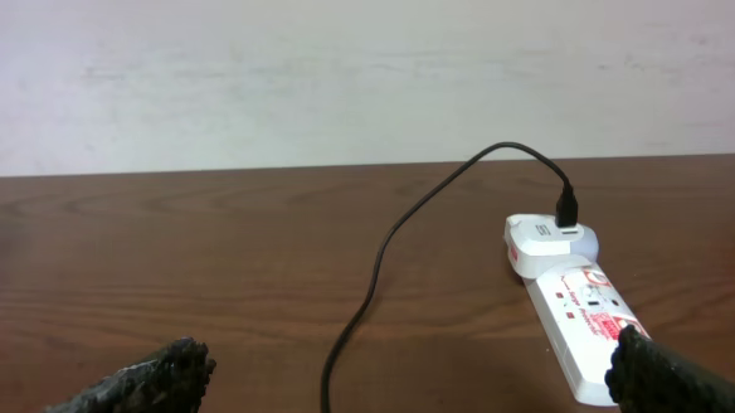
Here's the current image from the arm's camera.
Input: Does a band rising from the image's bottom edge touch the white adapter at pixel column 551, row 237 before it touches the red-marked switches at pixel column 570, row 314?
Output: no
Input: If the gripper closed right now aiming at the white adapter at pixel column 551, row 237, on which side of the white adapter at pixel column 551, row 237, from the camera's view, would the gripper close, left or right?
Output: left
Input: With pixel x increasing to the right, is the image centre's x minus the red-marked switches at pixel column 570, row 314's x-coordinate negative or positive?
Output: negative
Input: To keep the white adapter at pixel column 551, row 237 in the shot while discarding one half, left or right, which half goes?
Output: left
